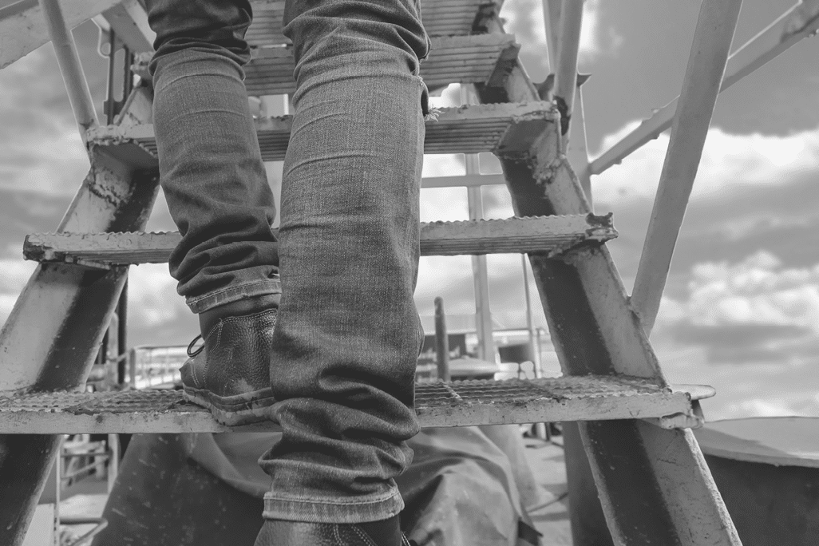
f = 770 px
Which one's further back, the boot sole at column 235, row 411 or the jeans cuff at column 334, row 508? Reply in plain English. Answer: Probably the boot sole.
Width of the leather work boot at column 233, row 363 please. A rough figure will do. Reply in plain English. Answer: Around 10 cm, I'd say.
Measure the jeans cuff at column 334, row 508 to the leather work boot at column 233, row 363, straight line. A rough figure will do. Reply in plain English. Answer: They're about 30 cm apart.
